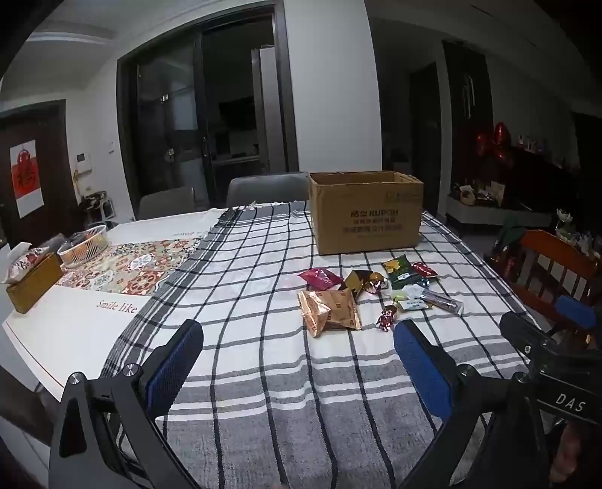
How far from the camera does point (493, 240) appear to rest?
1904mm

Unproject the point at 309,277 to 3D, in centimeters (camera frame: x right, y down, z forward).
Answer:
(1.8, 3.5, 37.2)

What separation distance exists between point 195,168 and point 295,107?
95.2 centimetres

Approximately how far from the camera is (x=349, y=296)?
324 mm

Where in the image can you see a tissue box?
[32, 286]

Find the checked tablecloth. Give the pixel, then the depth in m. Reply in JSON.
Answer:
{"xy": [263, 357], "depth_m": 0.270}

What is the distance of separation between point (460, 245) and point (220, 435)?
24.00 inches

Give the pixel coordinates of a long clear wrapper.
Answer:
[444,301]

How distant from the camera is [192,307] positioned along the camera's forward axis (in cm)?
36.7

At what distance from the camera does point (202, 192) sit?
1.794 meters

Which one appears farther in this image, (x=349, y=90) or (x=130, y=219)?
(x=130, y=219)

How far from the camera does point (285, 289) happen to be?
0.396 metres

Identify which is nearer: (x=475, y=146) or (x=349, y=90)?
(x=349, y=90)

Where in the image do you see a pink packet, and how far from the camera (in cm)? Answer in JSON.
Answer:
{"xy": [320, 278], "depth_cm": 36.2}

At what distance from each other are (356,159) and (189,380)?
161.0 cm

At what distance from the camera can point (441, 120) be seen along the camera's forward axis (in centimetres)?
206.8

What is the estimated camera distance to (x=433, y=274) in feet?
1.205

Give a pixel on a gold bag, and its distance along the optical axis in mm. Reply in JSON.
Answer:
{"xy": [331, 312], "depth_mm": 292}

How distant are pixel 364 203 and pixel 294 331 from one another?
0.276 meters

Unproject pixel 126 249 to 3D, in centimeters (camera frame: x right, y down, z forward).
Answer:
(-60.4, -2.4, 65.2)

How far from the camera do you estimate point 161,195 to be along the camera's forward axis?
96.6 centimetres

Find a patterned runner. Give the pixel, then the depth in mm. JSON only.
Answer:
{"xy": [139, 267], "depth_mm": 519}

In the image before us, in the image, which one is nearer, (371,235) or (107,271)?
(371,235)
